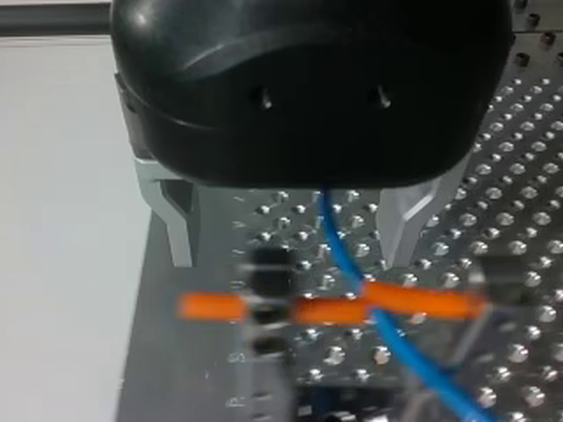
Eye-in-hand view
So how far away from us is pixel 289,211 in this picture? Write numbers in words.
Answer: Thirty centimetres
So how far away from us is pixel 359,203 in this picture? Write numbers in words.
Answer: Thirty centimetres
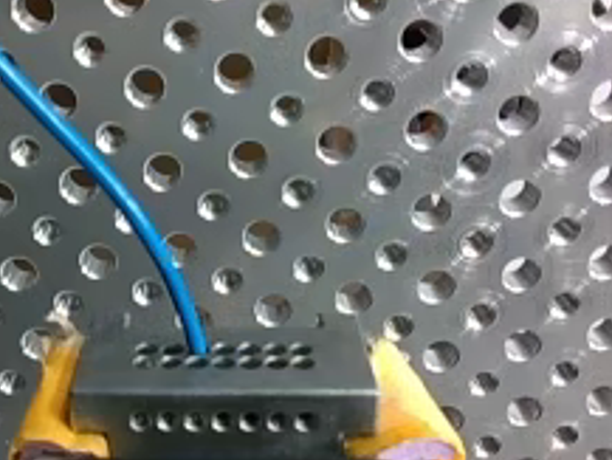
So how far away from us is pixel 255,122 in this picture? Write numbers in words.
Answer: Nineteen centimetres
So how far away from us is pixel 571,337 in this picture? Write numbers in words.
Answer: Twenty-two centimetres
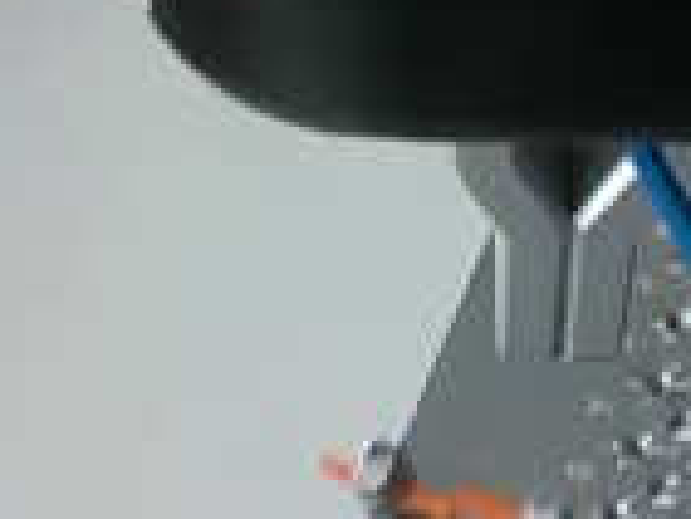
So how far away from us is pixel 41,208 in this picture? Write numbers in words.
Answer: Forty-nine centimetres
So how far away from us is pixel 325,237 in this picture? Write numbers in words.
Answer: Forty-five centimetres
